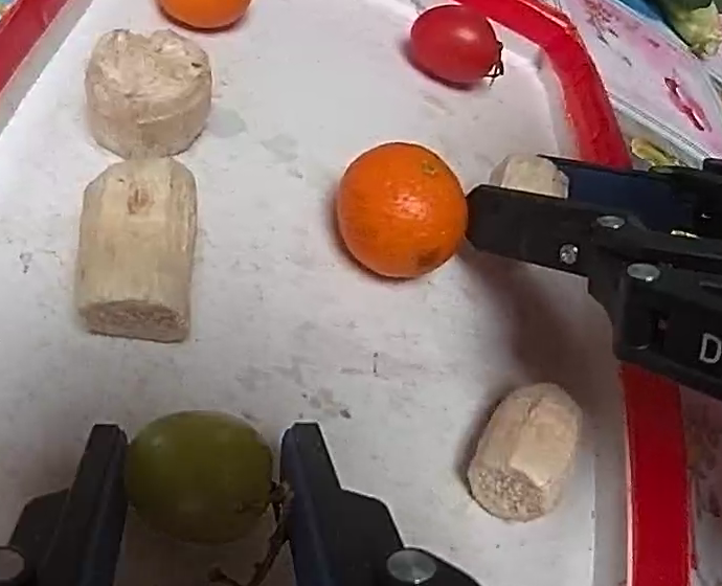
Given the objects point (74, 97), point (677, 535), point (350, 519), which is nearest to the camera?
point (350, 519)

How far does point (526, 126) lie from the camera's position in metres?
0.254

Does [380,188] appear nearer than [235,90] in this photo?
Yes

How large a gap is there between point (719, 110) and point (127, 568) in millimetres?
448

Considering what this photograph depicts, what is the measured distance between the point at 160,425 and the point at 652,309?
0.308 ft

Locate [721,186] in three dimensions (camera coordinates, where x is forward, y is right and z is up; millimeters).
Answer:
(172, 112, 30)

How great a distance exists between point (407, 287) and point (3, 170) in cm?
11.5

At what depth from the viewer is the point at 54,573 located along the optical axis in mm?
70

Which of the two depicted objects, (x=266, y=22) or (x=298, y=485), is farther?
(x=266, y=22)

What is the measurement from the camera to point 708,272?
0.124 meters

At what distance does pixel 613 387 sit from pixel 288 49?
0.518 ft

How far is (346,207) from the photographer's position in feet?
0.539

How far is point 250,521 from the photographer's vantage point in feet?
0.370

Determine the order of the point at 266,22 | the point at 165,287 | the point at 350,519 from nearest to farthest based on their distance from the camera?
the point at 350,519 < the point at 165,287 < the point at 266,22

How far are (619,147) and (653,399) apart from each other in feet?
0.325

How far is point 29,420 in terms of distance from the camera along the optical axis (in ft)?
0.394

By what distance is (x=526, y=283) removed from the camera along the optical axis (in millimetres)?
204

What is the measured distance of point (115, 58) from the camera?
5.81 inches

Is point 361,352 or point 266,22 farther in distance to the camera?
point 266,22

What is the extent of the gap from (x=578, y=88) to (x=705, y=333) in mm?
181

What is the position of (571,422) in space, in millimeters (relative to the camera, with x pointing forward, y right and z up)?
(152, 53, -31)

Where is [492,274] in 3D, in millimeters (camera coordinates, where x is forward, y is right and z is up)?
(199, 41, 5)

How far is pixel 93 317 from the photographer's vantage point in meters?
0.126
